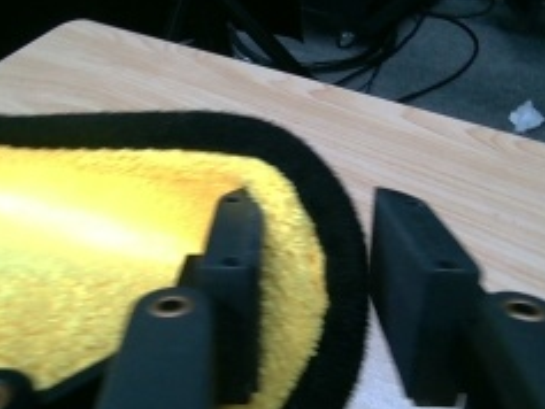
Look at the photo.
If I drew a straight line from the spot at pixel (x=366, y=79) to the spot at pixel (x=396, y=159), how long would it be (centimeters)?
123.5 centimeters
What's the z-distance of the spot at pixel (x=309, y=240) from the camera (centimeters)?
9.7 centimeters
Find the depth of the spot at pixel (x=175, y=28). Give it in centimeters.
138.9 centimeters
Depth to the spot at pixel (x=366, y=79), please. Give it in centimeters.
148.4 centimeters
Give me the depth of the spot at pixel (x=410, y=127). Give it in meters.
0.334 meters
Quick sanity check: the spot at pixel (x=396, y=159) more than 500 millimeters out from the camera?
no
